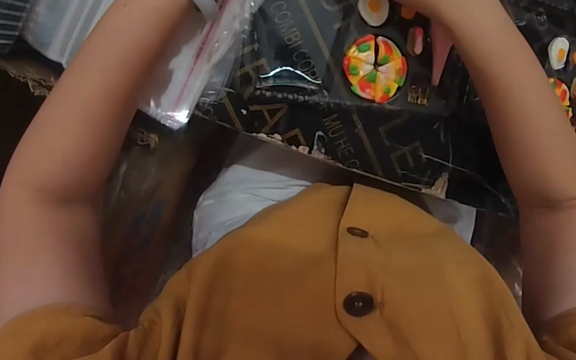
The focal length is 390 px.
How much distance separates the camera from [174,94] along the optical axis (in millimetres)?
325

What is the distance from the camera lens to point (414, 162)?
1.196 feet

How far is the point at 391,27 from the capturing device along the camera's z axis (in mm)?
308

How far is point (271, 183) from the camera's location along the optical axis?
0.465 metres

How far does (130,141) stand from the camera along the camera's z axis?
310mm

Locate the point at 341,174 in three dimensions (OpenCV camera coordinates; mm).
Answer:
(61, -6, 442)

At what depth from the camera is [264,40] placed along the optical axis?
1.046ft

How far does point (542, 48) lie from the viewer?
0.327 meters

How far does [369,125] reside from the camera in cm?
35.1

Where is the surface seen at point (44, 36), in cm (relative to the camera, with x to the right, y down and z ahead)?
(-23.7, -12.4, 30.0)

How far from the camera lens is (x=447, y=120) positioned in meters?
0.351

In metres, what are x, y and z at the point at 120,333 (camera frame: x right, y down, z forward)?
(-0.096, 0.094, 0.200)
